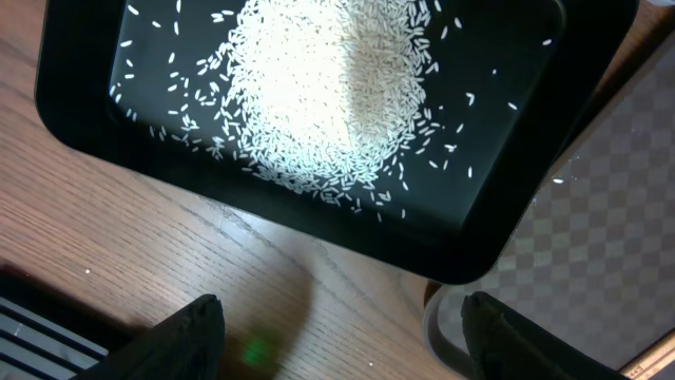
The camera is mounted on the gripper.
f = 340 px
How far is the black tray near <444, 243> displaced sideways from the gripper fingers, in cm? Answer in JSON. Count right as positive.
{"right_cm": 7.3}

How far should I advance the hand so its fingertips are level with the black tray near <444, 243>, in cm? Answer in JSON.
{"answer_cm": 12.6}

